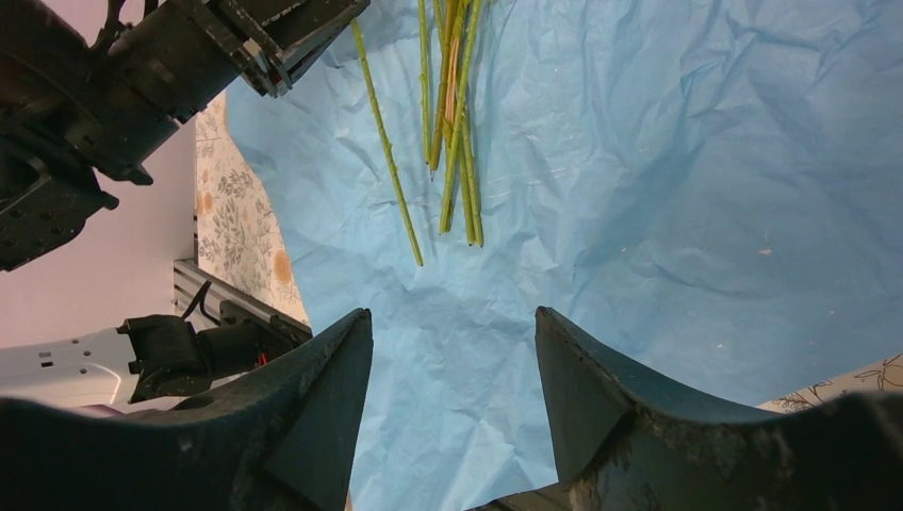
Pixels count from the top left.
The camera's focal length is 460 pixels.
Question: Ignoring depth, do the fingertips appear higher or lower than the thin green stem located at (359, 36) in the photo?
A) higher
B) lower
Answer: B) lower

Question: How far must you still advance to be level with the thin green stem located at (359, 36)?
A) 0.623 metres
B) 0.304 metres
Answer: B) 0.304 metres

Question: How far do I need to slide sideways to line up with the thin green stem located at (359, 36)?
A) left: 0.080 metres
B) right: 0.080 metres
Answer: A) left: 0.080 metres

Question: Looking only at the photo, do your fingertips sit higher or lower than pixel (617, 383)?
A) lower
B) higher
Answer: B) higher

